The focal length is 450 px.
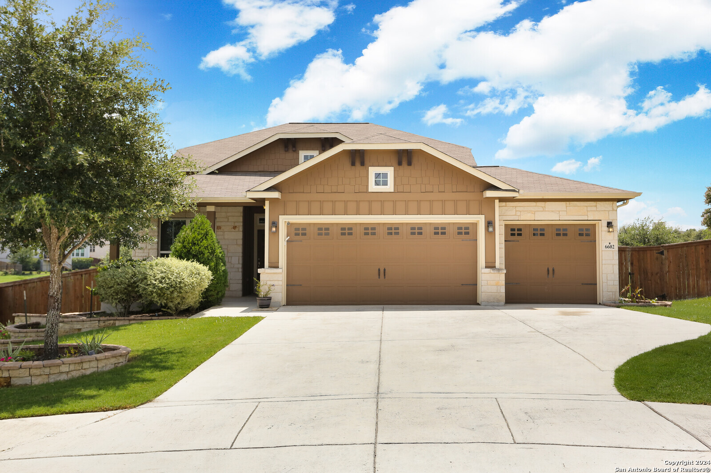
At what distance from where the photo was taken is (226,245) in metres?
14.0

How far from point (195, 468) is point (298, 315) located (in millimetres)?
7116

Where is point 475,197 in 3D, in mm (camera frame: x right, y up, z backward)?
(3273, 1059, -12344)

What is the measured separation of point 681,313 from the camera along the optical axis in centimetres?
1012

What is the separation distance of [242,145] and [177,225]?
520 cm

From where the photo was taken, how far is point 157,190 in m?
7.70

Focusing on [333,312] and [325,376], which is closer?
[325,376]

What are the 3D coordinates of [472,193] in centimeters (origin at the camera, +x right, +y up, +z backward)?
(319, 118, -1235)

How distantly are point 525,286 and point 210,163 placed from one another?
1135cm

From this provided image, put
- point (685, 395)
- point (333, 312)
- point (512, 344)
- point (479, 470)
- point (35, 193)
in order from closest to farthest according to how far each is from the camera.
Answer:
point (479, 470)
point (685, 395)
point (35, 193)
point (512, 344)
point (333, 312)

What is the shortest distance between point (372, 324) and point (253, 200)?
5388 millimetres

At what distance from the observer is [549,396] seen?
201 inches

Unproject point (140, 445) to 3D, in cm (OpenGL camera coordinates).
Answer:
(-198, -193, -418)

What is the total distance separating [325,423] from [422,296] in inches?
322

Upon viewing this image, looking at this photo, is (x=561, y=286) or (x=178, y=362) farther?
(x=561, y=286)

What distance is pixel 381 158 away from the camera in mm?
12445

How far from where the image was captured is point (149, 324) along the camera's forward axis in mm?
10359

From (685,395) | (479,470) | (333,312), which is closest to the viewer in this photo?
(479,470)

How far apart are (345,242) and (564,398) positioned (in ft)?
26.4

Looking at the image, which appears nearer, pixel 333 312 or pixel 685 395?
pixel 685 395

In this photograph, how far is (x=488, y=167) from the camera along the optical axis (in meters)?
15.3

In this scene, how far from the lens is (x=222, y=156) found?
16828 millimetres

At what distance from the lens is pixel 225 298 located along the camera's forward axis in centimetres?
1409
